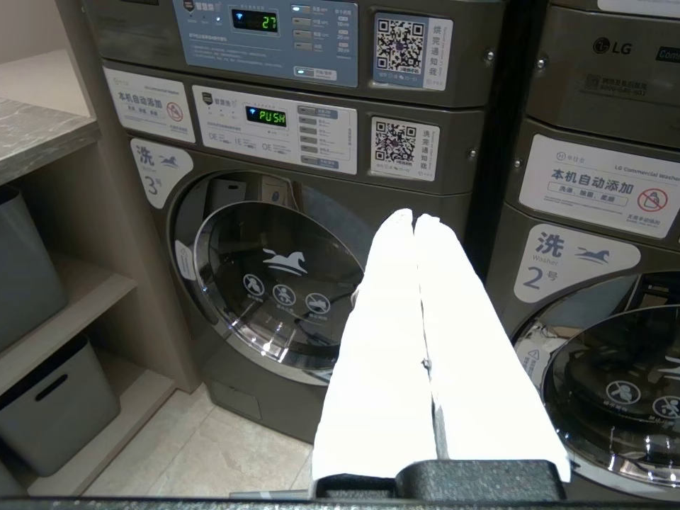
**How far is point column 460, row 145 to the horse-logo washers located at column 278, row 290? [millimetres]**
512 millimetres

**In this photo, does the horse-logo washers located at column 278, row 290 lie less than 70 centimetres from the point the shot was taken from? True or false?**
false

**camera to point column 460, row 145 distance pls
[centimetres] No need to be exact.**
65 centimetres

